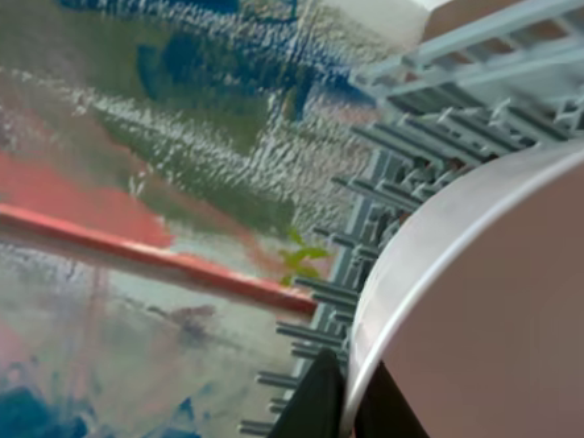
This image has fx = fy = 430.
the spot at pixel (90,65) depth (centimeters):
47.4
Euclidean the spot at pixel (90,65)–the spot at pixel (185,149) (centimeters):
12.6
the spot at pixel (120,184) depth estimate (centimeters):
50.4
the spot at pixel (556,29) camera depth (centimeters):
22.5
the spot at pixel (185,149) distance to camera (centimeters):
51.4
